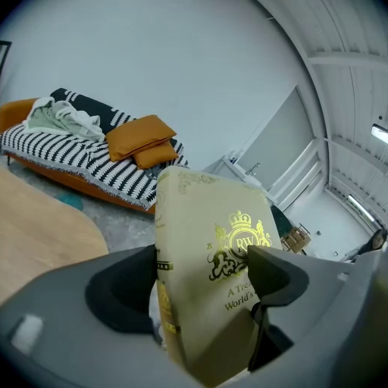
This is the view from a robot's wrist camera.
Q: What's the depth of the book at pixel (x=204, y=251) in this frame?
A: ~9.6 centimetres
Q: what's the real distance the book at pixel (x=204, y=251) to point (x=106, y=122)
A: ~128.0 centimetres
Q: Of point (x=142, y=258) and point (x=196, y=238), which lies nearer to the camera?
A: point (x=142, y=258)
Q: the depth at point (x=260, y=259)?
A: ~7.5 centimetres
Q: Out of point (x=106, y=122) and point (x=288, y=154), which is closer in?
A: point (x=106, y=122)
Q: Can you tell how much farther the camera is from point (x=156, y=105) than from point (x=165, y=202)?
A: ~80.0 centimetres
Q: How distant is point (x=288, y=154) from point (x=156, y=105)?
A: ~240.6 centimetres
